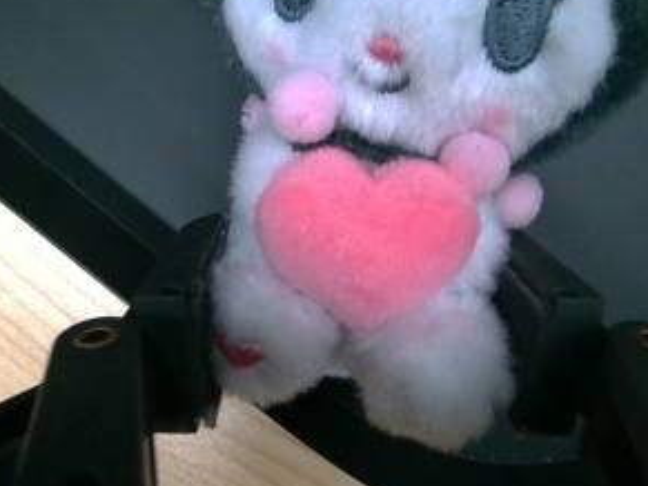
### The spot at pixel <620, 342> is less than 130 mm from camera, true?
yes

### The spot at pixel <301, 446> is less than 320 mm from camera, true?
yes

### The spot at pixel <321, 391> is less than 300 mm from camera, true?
yes

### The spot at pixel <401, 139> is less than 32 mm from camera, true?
no

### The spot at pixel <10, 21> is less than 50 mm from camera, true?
no

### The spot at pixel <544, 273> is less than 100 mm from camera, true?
yes

